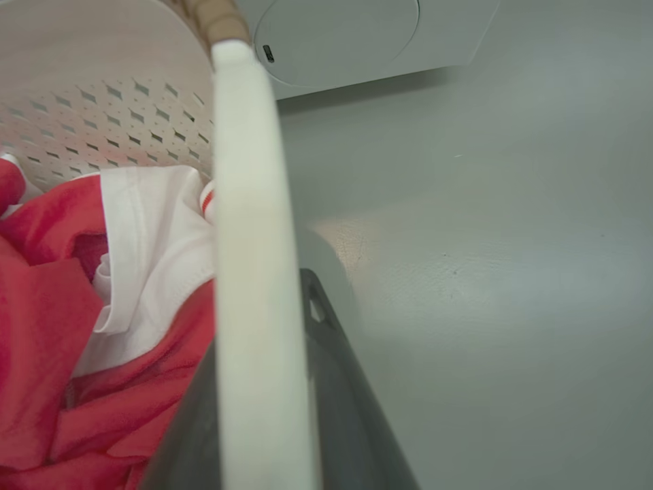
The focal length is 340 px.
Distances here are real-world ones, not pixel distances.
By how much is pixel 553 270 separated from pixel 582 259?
0.019m

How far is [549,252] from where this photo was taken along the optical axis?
0.242 meters

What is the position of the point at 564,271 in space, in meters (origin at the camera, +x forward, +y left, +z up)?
(0.239, -0.160, -0.018)

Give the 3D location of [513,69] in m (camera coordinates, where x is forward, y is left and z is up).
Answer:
(0.263, -0.135, 0.126)

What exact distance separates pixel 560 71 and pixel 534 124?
41 mm

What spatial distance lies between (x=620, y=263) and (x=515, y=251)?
0.065 m

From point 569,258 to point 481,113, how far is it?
0.119 m

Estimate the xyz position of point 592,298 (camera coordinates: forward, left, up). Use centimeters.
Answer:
(23.3, -17.6, -3.6)

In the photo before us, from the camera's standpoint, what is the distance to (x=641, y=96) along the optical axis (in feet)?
0.802

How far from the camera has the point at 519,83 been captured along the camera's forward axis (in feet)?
0.856

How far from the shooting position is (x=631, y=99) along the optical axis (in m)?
0.246

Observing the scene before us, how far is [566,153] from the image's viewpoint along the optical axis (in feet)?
0.817

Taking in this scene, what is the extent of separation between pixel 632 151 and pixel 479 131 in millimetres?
98

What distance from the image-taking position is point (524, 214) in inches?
9.76

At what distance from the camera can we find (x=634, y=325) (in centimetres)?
22.6

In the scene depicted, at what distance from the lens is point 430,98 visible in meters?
0.259

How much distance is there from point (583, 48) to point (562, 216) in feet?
0.396

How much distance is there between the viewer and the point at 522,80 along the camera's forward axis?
0.855ft
